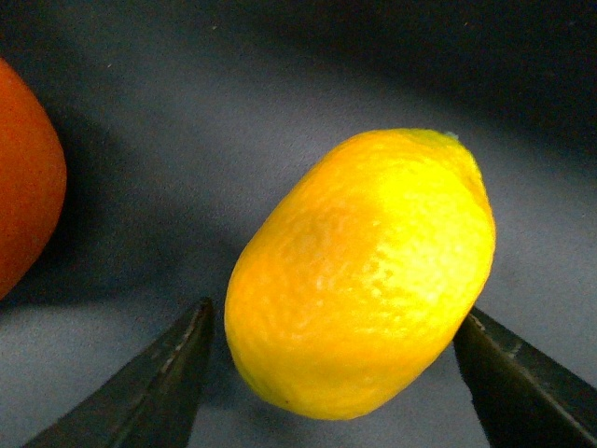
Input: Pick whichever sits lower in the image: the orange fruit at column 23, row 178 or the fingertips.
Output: The fingertips.
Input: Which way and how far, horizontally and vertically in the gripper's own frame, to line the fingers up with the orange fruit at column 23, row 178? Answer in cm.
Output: Left: 7.4 centimeters, then up: 3.6 centimeters.
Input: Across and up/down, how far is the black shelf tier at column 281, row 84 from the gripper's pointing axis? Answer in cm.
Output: Left: 1.4 centimeters, then up: 4.8 centimeters.
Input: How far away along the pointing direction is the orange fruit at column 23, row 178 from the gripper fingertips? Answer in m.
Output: 0.007 meters.
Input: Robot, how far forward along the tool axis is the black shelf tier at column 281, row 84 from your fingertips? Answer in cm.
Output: 6.2 centimeters.
